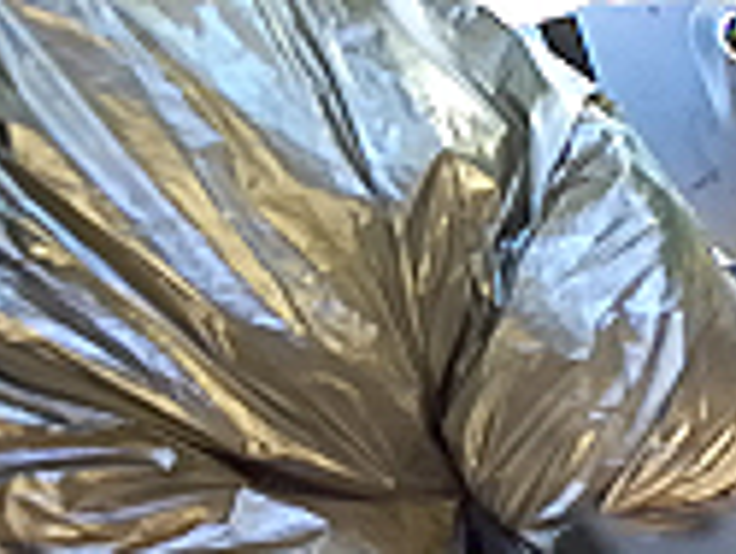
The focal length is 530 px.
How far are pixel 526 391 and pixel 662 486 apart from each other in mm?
36

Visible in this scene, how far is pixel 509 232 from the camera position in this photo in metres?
0.123

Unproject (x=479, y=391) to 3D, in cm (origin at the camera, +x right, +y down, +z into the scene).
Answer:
(2.5, 2.6, 11.9)

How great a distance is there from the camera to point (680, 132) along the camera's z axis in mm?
524

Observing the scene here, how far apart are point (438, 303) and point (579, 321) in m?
0.032

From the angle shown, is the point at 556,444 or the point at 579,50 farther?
the point at 579,50

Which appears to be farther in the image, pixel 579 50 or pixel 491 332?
pixel 579 50

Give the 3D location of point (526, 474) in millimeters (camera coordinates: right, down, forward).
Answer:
(37, 47, 123)

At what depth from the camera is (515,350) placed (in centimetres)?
11.6

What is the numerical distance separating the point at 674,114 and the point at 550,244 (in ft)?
1.677

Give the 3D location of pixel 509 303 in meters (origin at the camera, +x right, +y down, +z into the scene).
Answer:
(0.032, 0.006, 0.119)

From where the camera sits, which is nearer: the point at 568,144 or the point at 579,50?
the point at 568,144

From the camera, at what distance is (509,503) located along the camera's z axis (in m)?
0.125

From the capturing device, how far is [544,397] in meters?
0.114

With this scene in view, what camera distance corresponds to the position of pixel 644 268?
0.393ft

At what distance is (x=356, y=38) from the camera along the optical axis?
0.421 feet

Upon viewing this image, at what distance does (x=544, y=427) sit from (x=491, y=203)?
0.053m

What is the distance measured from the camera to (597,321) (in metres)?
0.114

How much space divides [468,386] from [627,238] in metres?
0.051

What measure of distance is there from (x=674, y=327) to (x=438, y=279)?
5.5cm

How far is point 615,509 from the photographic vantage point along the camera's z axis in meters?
0.114
